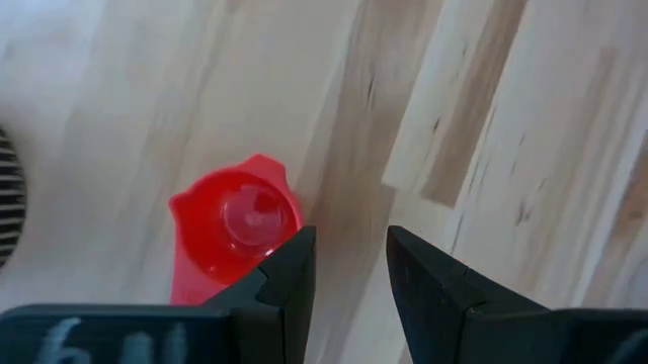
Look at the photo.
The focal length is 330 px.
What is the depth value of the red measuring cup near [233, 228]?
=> Roughly 18.2 centimetres
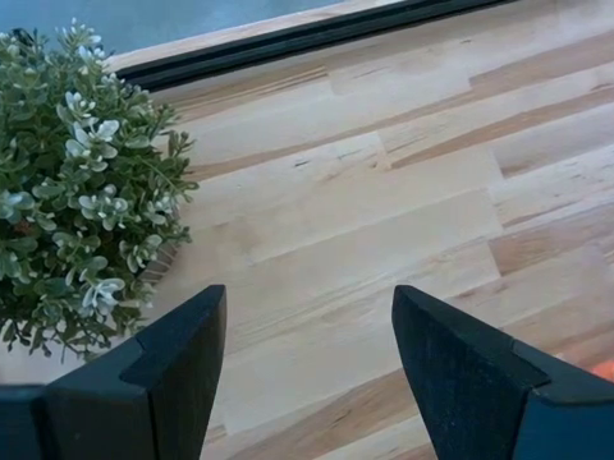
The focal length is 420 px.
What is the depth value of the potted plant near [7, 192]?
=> Roughly 14.9 centimetres
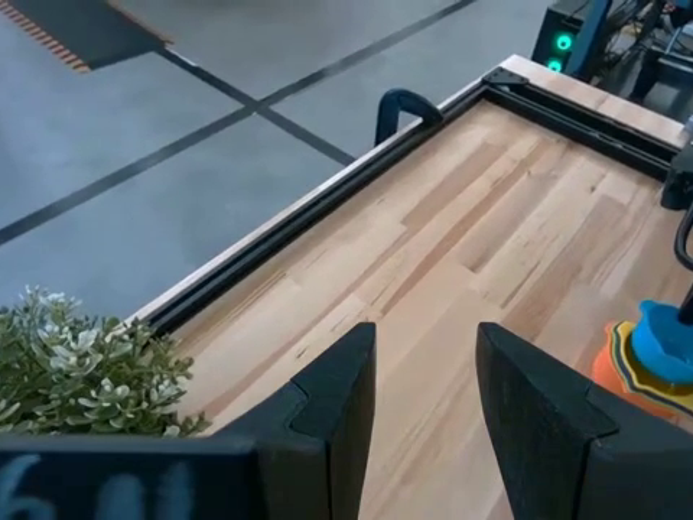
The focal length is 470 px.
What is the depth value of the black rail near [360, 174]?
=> Roughly 60.5 centimetres
